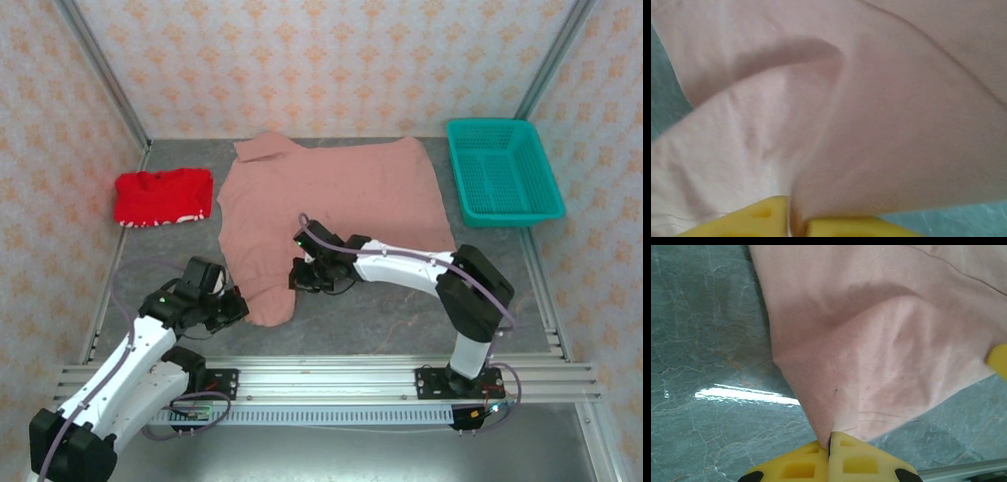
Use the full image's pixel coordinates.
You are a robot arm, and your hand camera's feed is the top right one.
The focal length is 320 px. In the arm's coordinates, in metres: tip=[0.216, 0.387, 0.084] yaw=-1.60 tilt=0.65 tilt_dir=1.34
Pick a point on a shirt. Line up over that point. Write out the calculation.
Shirt: pixel (901, 58)
Going straight down, the gripper lands at: (884, 130)
Offset right in the image ~ 0.006 m
Offset up in the image ~ 0.034 m
Image right, in the arm's axes = (cos(yaw), sin(yaw)) = (cos(-1.60), sin(-1.60)) = (-0.029, -1.000)
Image up, in the arm's axes = (-sin(yaw), cos(yaw)) = (1.000, -0.029)
Move = offset right * image right + offset up * image up = 0.006 * (-0.029, -1.000) + 0.034 * (1.000, -0.029) = (0.034, -0.007) m
Target = tip + move = (0.216, 0.387) + (0.034, -0.007) = (0.250, 0.380) m
Length of the move = sqrt(0.034**2 + (-0.007)**2) = 0.035 m
Lined up before moving (within 0.02 m)? 0.035 >= 0.02, so no
